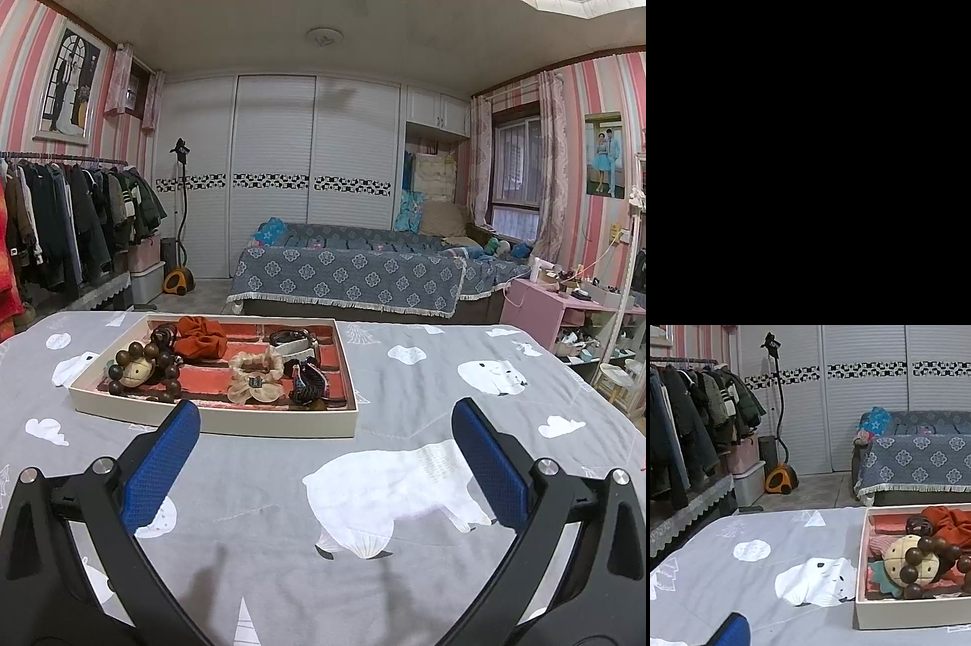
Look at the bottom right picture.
Query: How far would I have to move to get from the spot at pixel column 843, row 334 to the spot at pixel column 872, row 629 in a straight line? [m]
Result: 3.54
Query: I want to know how far the spot at pixel column 762, row 638 is from the camera. [m]
Result: 0.29
Query: I'd like the distance from the camera to the spot at pixel column 936, row 405. [m]
Result: 3.30
Query: depth from camera for the spot at pixel column 843, row 334
[m]
Result: 3.29
